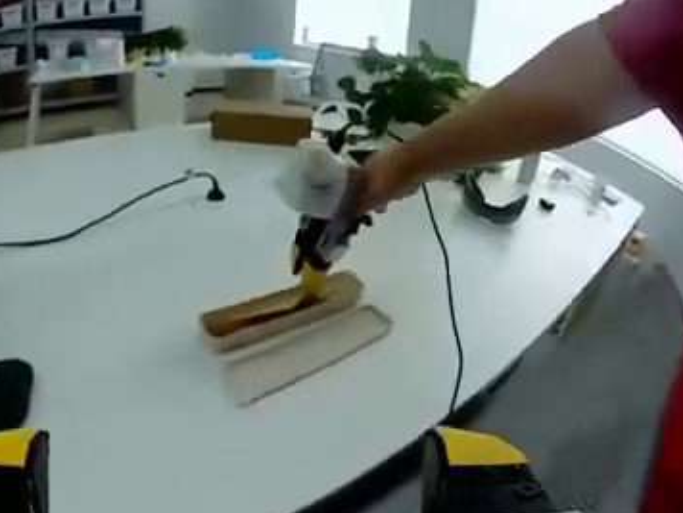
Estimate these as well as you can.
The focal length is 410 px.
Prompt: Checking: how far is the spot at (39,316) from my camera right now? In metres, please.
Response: about 0.419 m

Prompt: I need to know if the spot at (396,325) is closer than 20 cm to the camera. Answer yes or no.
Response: no

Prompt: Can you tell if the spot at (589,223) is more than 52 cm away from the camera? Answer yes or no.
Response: yes

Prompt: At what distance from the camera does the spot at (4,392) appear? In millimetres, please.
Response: about 289 mm

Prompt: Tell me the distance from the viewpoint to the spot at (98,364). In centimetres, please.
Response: about 38.7 cm

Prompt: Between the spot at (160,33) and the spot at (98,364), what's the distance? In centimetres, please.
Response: about 360.0 cm

